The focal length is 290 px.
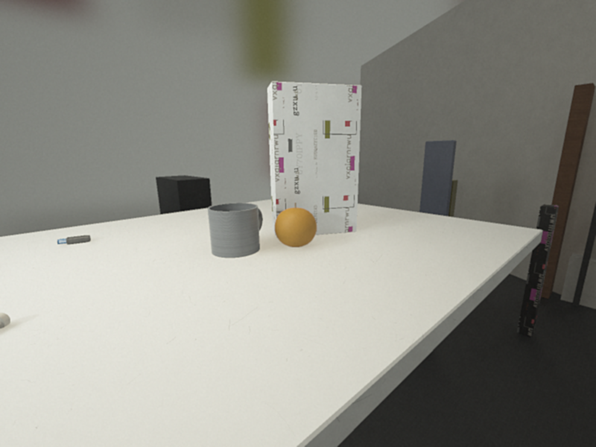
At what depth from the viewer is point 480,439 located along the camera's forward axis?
3.602 feet

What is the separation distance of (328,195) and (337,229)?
0.264 ft

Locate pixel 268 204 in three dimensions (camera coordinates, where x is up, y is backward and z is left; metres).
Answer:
(0.067, -1.016, 0.104)

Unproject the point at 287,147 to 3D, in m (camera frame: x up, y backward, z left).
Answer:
(0.150, -0.568, 0.020)

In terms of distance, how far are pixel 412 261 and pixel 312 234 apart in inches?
6.85

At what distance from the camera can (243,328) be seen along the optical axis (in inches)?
11.53

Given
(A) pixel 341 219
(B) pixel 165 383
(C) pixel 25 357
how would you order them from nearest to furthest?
(B) pixel 165 383
(C) pixel 25 357
(A) pixel 341 219

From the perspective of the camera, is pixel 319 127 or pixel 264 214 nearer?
pixel 319 127

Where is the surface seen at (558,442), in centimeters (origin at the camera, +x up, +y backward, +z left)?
(-82.2, -108.0, -97.5)

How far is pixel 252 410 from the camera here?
200 mm

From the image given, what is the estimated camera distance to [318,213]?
615 millimetres

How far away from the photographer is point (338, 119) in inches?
22.83

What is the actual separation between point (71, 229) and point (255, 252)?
0.512m

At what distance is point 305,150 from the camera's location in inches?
22.73

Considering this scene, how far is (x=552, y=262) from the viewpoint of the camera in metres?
2.070

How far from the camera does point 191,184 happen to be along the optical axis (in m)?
2.253

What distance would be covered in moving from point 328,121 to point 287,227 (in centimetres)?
23.6

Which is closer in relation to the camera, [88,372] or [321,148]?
[88,372]

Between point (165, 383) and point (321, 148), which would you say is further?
point (321, 148)

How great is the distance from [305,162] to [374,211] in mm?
371

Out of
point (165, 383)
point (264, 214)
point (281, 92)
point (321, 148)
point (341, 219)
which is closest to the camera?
point (165, 383)

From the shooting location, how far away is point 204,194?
7.671 feet

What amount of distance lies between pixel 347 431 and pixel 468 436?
1.282m
